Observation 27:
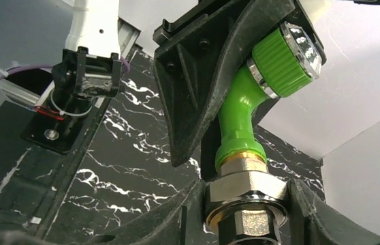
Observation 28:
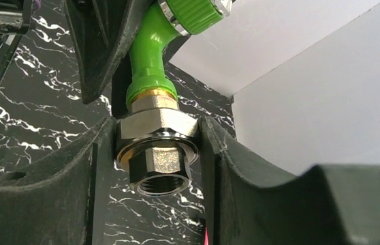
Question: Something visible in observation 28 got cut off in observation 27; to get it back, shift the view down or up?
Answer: down

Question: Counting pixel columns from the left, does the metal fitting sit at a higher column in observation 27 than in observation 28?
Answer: yes

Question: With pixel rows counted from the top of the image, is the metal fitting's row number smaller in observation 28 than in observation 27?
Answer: yes

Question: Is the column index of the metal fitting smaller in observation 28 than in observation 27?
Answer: yes

